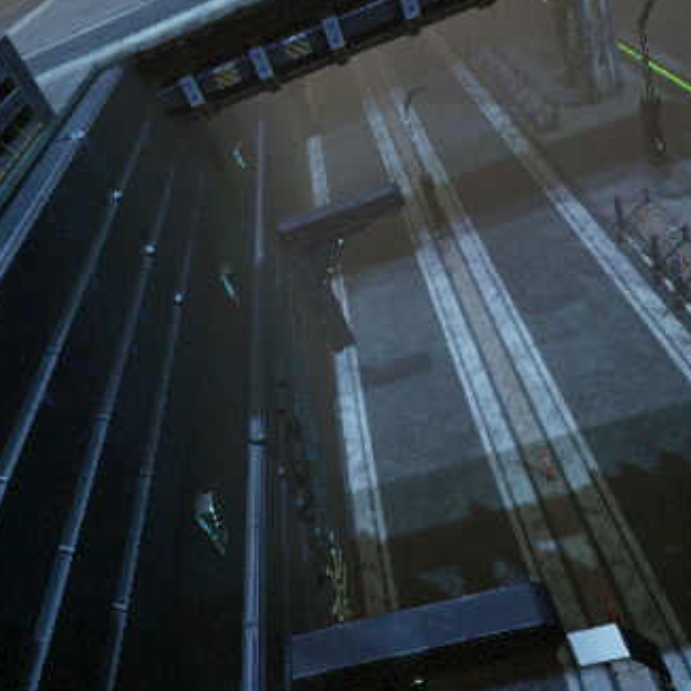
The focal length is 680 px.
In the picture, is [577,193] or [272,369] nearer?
[272,369]

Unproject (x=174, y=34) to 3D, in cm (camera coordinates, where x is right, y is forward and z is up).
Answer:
(-276, 1014, 501)

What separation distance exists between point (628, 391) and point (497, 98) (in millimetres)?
18973

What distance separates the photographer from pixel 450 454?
18.0 meters

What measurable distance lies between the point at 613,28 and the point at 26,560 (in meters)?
28.2

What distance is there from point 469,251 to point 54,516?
20.0 metres

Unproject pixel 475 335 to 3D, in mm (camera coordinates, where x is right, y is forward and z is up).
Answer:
(3735, 20712, 423)

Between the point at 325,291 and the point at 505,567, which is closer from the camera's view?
the point at 505,567

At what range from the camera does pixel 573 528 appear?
15613 mm

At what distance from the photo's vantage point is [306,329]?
18646 millimetres

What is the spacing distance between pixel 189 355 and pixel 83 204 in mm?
2800

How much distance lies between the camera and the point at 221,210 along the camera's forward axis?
14490mm

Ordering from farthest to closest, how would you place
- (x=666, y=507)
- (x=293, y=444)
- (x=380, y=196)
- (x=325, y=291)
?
(x=325, y=291) > (x=380, y=196) > (x=666, y=507) > (x=293, y=444)

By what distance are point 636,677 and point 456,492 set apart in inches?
198

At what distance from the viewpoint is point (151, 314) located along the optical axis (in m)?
8.65

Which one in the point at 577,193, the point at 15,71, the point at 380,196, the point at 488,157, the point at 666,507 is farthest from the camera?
the point at 488,157

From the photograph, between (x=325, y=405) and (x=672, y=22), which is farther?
(x=672, y=22)

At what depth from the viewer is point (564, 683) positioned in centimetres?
1364

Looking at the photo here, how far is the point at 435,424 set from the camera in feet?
61.7

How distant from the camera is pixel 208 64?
1171 centimetres

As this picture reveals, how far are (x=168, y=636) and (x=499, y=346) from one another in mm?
14491

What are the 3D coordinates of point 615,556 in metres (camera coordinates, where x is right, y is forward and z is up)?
(5.30, 14.96, -4.08)

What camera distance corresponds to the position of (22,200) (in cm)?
679
